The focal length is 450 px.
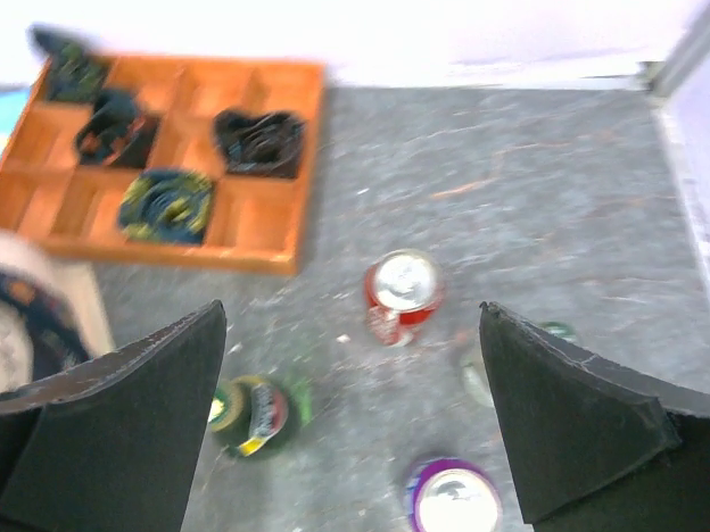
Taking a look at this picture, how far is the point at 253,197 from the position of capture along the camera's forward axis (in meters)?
0.508

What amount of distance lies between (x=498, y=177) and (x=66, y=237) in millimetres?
491

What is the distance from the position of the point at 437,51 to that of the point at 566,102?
17.9 cm

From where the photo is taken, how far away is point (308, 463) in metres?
0.412

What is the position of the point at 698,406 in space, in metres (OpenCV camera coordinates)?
(0.053, 0.022, 0.068)

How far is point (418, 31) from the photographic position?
1.718 ft

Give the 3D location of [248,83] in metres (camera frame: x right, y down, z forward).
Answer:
(-0.129, -0.222, 0.538)

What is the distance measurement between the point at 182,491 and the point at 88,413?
0.171 feet

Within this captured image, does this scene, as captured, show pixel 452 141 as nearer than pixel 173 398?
No

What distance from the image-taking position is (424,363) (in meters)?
0.445

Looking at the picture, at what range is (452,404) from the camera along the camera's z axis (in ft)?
1.409

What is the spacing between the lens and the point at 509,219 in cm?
50.4

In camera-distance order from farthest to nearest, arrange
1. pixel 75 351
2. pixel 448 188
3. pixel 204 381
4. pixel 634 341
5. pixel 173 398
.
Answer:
pixel 448 188, pixel 634 341, pixel 75 351, pixel 204 381, pixel 173 398

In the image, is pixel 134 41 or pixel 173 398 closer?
pixel 173 398

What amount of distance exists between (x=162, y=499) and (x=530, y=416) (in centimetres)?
8.9

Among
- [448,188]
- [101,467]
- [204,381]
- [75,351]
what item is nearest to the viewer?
[101,467]

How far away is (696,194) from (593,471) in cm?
57.3

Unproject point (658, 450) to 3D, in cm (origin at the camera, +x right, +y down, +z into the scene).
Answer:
(4.4, 2.7, 6.3)

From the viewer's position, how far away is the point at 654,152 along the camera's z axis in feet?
1.755

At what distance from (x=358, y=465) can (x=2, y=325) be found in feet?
1.018

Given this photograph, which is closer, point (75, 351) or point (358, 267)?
point (75, 351)

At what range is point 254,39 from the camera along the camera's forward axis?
532 mm

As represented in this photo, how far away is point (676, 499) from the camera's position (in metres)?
0.063
